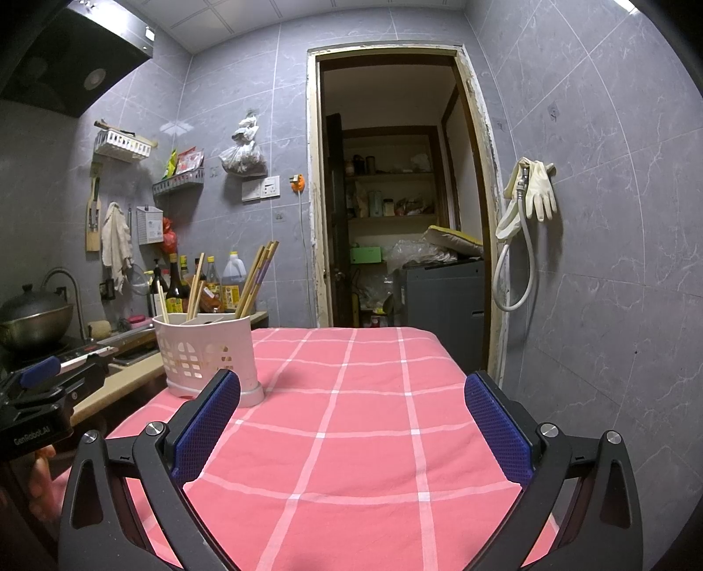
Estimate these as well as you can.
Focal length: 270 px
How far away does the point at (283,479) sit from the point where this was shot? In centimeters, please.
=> It's roughly 20.2 cm from the lens.
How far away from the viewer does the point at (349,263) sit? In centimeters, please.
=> Roughly 187.1 cm.
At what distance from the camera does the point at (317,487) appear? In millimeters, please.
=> I'd estimate 192 mm.
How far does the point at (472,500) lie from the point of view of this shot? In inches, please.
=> Approximately 6.0 in.
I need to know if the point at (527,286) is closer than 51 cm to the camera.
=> No
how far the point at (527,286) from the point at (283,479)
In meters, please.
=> Approximately 1.076 m.
